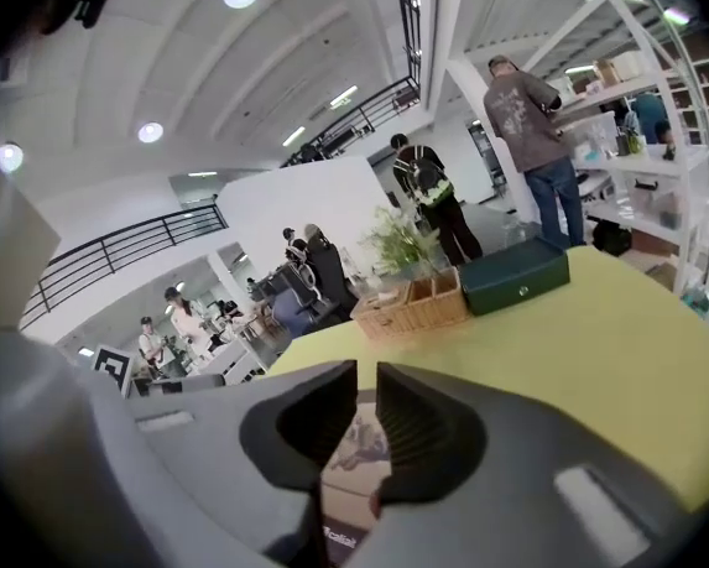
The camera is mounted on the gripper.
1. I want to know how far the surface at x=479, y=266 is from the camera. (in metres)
0.421 metres
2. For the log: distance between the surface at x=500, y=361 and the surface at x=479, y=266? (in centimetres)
24.8 centimetres
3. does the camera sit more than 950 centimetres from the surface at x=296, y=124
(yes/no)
no
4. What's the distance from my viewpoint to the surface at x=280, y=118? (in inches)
180.9 inches
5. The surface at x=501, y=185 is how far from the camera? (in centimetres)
400.2 centimetres
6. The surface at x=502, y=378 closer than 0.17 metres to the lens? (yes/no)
no
